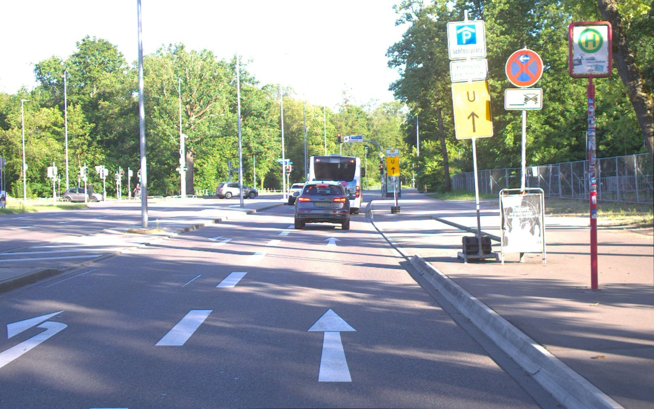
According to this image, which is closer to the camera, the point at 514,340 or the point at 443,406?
the point at 443,406

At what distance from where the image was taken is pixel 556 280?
14.9 m

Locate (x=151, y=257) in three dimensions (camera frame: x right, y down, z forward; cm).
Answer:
(-339, 110, 2283)

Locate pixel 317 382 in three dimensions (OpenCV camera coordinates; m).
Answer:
(-0.05, 1.32, 8.48)

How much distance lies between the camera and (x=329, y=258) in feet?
74.0

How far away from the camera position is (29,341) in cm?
1066

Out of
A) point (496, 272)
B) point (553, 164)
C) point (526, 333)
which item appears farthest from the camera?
point (553, 164)

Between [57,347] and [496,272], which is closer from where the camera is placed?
[57,347]

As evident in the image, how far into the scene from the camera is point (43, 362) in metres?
9.41

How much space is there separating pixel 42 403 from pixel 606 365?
12.8ft

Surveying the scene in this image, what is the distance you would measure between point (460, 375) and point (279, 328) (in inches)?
119

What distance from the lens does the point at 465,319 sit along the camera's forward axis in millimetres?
12611

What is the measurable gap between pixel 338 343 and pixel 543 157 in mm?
70265

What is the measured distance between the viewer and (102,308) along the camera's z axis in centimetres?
1348

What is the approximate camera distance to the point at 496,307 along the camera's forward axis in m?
12.1

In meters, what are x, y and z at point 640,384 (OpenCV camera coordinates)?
(2.06, 1.20, 7.62)

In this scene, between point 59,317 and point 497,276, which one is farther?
point 497,276

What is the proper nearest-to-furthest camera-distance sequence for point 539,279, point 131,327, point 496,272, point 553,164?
point 131,327 < point 539,279 < point 496,272 < point 553,164

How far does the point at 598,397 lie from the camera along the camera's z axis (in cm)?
730

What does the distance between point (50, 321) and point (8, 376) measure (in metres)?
3.34

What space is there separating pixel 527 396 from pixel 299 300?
264 inches

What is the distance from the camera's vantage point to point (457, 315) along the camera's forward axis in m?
13.0

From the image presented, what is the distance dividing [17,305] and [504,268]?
7118 mm
